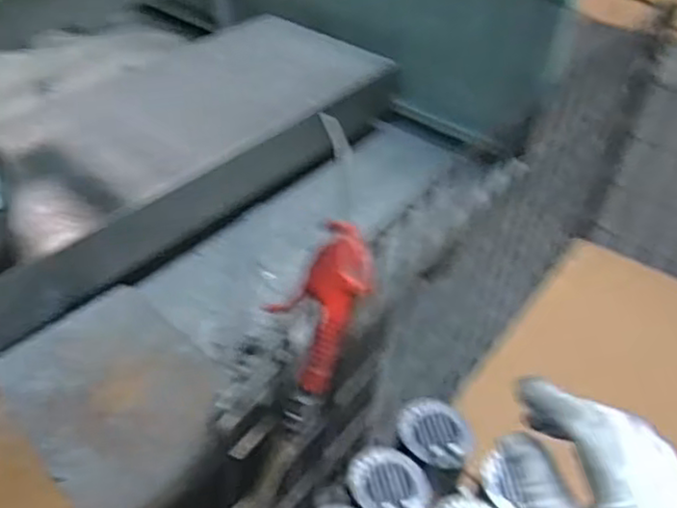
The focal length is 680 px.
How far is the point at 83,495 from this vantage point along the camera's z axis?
502mm

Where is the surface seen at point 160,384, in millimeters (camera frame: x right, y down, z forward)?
(-154, 108, 584)

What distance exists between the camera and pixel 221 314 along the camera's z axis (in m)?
0.741

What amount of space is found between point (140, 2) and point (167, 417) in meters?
0.916

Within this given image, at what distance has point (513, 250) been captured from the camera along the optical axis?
42.23 inches

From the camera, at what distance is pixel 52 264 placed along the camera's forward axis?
0.620 meters

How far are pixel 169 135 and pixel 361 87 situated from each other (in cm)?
26.7

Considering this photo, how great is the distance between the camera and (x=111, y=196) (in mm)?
698

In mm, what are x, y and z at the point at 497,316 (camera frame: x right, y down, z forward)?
(248, 92, 1189)

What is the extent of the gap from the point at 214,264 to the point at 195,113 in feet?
0.635

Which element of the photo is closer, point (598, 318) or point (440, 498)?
point (440, 498)

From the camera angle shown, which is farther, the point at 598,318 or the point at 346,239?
the point at 598,318

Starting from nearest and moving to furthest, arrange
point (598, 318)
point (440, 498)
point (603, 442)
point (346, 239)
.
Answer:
point (603, 442) → point (346, 239) → point (440, 498) → point (598, 318)

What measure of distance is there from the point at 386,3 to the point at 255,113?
28.2 centimetres

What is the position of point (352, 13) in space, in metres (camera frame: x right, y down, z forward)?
(0.020, -0.359, 0.987)

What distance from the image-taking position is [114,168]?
0.742m

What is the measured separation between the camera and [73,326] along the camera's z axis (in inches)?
24.24

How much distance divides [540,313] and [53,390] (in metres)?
0.832

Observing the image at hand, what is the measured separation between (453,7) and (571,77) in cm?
17.8

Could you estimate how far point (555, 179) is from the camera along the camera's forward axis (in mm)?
1048

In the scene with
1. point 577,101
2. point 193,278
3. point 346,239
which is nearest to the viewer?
point 346,239

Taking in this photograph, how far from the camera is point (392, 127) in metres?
1.017

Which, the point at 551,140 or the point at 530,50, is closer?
the point at 530,50
